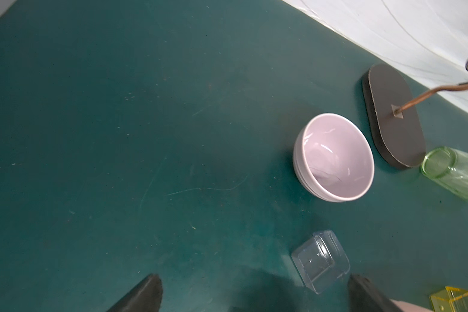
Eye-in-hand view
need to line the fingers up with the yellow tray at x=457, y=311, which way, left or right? Right
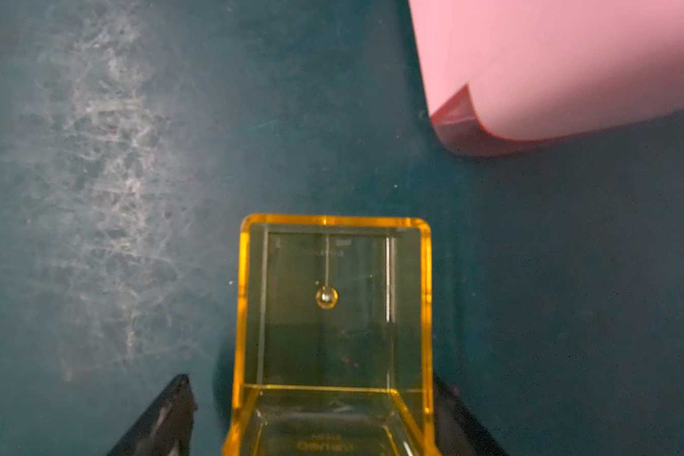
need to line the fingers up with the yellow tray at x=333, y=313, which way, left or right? Right
